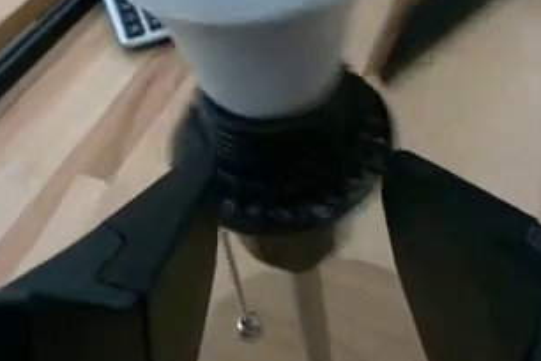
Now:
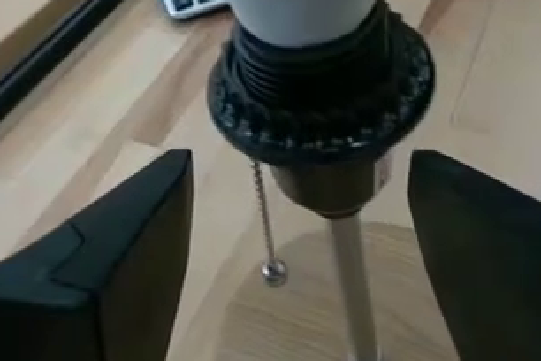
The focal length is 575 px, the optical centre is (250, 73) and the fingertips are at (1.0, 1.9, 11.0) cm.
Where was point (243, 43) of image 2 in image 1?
[207, 111]
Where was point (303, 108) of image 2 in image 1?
[270, 178]
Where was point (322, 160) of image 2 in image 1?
[288, 228]
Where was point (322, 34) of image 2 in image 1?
[287, 106]
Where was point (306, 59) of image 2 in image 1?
[273, 130]
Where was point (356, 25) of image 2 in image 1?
[322, 100]
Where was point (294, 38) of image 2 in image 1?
[260, 109]
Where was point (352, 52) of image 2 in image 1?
[318, 123]
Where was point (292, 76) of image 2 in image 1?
[259, 148]
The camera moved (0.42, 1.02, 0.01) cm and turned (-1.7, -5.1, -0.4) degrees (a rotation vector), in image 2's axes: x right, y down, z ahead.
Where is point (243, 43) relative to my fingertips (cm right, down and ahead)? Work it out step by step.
Match in image 1: (207, 111)
Lens distortion: small
Without the rotation = (207, 111) rotated by (1.7, 5.1, 0.4) degrees = (258, 94)
Parallax in y = 94 - 43 = 51 px
Pixels from centre = 94 - 73 = 21 px
Depth = (focal length * move down - pixels from centre * move ahead) / parallax = (575 * 1.02 - 21 * 0.01) / 51 = (586.5 - 0.21) / 51 = 586.29 / 51 = 11.5 cm
Right of the camera = (x - centre x) * depth / focal length = (243 - 250) * 11.5 / 575 = -0.1 cm
Down from the camera = (y - centre y) * depth / focal length = (43 - 73) * 11.5 / 575 = -0.6 cm
From the fingertips = (right, down, depth) - fingertips = (-0.1, -0.6, 11.5) - (1.0, 1.9, 11.0) = (-1.1, -2.5, 0.5) cm
Is that point where the fingertips would close? no
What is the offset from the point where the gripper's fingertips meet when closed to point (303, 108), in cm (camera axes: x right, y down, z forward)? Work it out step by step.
Match in image 1: (270, 178)
Lens distortion: small
Without the rotation = (270, 178) rotated by (1.7, 5.1, 0.4) degrees = (321, 161)
Parallax in y = 161 - 108 = 53 px
Pixels from centre = 161 - 73 = 88 px
Depth = (focal length * move down - pixels from centre * move ahead) / parallax = (575 * 1.02 - 88 * 0.01) / 53 = (586.5 - 0.88) / 53 = 585.62 / 53 = 11.0 cm
Right of the camera = (x - centre x) * depth / focal length = (303 - 250) * 11.0 / 575 = 1.0 cm
Down from the camera = (y - centre y) * depth / focal length = (108 - 73) * 11.0 / 575 = 0.7 cm
From the fingertips = (right, down, depth) - fingertips = (1.0, 0.7, 11.0) - (1.0, 1.9, 11.0) = (0.0, -1.2, 0.0) cm
Is that point where the fingertips would close? maybe
